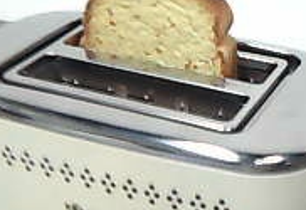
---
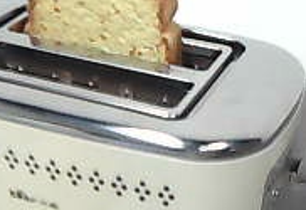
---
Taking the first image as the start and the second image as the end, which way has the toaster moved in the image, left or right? Left.
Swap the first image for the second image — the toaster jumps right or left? Left.
